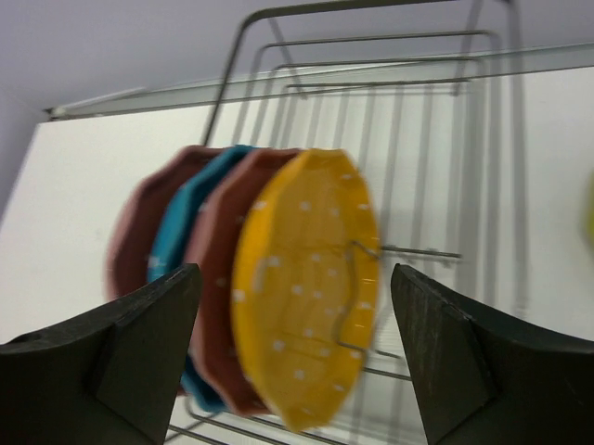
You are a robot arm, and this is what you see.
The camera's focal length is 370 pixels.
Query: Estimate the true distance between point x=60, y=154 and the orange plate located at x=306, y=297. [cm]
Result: The vector from point x=60, y=154 to the orange plate located at x=306, y=297 has a length of 50.4 centimeters.
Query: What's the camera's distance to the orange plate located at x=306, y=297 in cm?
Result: Seen from the camera, the orange plate located at x=306, y=297 lies at a depth of 25.5 centimeters.
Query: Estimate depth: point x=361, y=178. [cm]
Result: The estimated depth of point x=361, y=178 from the camera is 30.9 centimeters.
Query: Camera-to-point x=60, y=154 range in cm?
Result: The distance from the camera to point x=60, y=154 is 56.0 centimeters.
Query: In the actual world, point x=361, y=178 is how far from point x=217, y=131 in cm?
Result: The direct distance between point x=361, y=178 and point x=217, y=131 works out to 24.9 centimeters.
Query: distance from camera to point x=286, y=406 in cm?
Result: The estimated depth of point x=286, y=406 from the camera is 22.7 centimeters.
